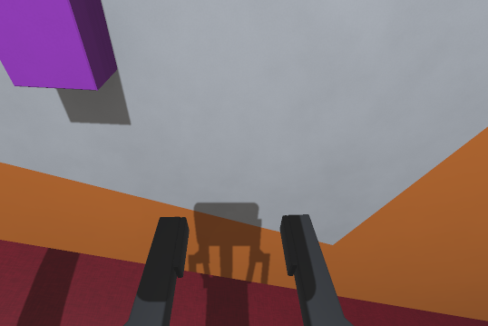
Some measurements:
* **pixel (x=462, y=83) forward separation from the fingertips along the approach axis:** 0.099 meters
* **L/R of pixel (x=255, y=74) w.r.t. gripper:** right
* **range to pixel (x=472, y=70) from gripper tips:** 0.191 meters
* **pixel (x=462, y=83) left-right offset from the jaws:** right by 0.160 meters
* **approach-axis distance from fingertips to pixel (x=255, y=74):** 0.099 meters
